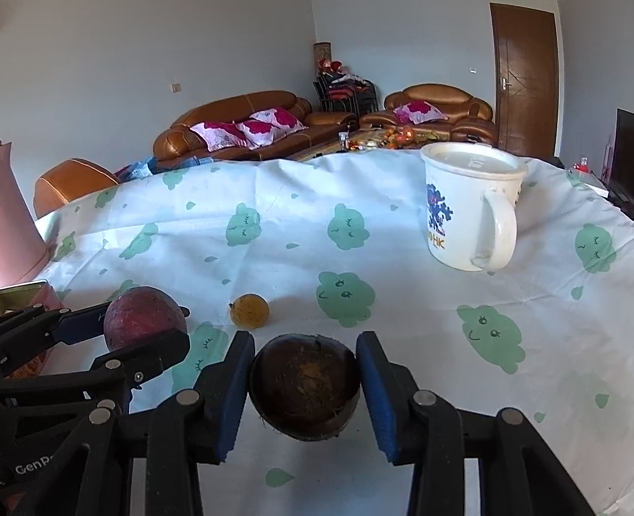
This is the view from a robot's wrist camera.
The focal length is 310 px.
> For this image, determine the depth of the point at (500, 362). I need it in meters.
0.16 metres
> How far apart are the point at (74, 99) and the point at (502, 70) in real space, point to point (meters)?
4.56 metres
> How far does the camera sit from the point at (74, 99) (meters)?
1.60 metres
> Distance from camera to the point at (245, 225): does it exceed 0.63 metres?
no
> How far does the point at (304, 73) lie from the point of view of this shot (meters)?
3.77 metres
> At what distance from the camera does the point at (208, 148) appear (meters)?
2.14 metres
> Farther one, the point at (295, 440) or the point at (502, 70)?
the point at (502, 70)
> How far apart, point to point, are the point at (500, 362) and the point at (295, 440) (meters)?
0.14 metres
